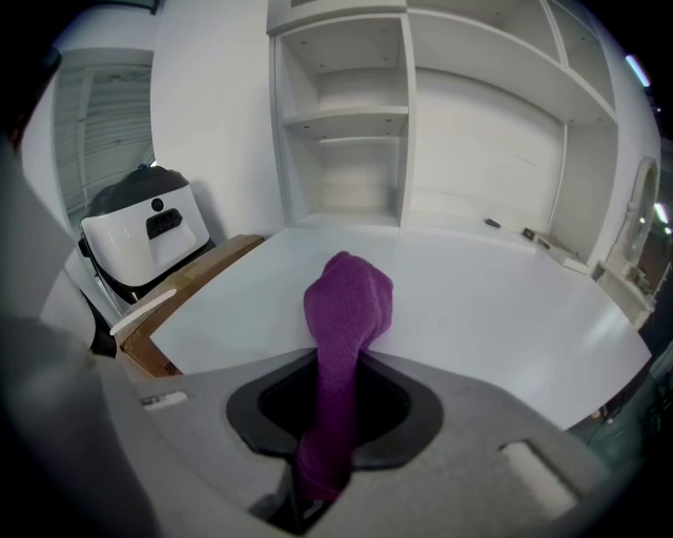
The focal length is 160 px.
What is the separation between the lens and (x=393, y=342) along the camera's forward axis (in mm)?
129

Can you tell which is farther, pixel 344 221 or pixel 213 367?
pixel 344 221

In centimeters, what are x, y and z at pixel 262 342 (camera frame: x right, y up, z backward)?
(-6.9, -6.5, -12.9)

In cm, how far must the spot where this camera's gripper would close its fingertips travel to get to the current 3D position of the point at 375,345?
4.6

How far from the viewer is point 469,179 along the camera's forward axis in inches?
15.61

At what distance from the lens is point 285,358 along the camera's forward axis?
0.09 m

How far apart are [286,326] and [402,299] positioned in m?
0.13

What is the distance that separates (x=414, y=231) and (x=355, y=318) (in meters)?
0.32

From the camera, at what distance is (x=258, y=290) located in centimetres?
19.0

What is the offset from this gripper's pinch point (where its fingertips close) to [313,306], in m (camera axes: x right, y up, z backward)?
(-0.010, 0.029, 0.000)

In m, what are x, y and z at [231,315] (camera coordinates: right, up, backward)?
(-0.118, -0.050, -0.153)

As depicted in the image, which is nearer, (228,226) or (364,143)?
(364,143)

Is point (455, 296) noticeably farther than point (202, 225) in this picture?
No

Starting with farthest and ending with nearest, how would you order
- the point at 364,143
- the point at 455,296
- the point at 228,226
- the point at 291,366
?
the point at 228,226
the point at 364,143
the point at 455,296
the point at 291,366

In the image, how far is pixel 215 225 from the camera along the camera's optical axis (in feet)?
2.62

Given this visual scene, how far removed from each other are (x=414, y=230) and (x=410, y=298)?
0.23 meters

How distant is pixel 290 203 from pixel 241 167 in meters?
0.48

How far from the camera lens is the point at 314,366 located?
88 millimetres

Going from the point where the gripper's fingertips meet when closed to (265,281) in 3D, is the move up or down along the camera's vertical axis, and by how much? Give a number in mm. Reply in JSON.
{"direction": "up", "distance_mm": 39}

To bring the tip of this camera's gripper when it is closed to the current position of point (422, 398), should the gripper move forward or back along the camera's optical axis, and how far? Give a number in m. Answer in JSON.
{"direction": "back", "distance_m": 0.059}

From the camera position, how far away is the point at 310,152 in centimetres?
39.4

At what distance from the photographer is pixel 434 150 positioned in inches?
15.28

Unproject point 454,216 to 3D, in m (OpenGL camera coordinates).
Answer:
(0.382, 0.178, -0.441)

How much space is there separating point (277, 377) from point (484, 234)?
500mm

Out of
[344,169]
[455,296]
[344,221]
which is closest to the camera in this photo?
[455,296]

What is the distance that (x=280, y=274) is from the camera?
218 millimetres

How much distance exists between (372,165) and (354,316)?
52.6cm
